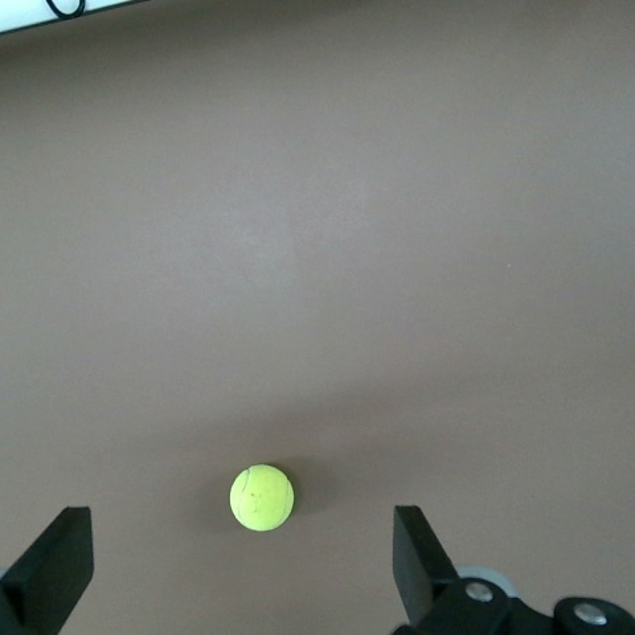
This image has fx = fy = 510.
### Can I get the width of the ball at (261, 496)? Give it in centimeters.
The ball at (261, 496): about 6.6 cm.

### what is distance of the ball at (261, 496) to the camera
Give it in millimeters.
The depth is 507 mm.

